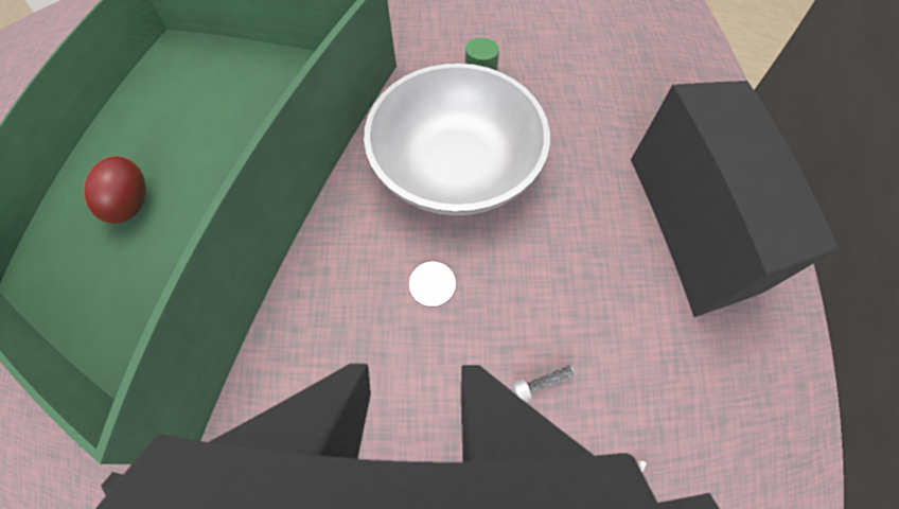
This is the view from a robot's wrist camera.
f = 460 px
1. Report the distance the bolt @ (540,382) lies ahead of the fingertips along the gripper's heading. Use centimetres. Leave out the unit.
6.3
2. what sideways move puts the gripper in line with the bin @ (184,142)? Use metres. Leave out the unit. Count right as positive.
-0.169
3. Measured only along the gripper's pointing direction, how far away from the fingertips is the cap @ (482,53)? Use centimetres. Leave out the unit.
16.4
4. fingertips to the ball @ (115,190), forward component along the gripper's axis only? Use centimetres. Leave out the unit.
9.7
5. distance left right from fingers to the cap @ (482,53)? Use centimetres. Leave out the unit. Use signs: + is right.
+3.1
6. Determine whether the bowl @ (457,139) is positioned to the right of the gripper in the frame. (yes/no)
yes
